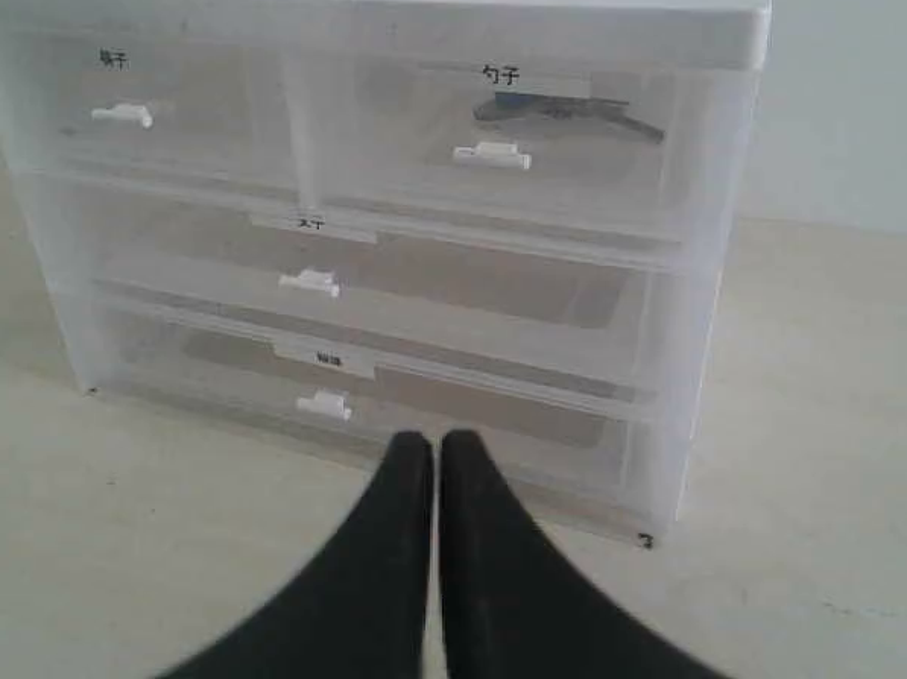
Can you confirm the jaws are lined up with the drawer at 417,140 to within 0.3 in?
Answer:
no
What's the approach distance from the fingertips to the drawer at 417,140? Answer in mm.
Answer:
about 211 mm
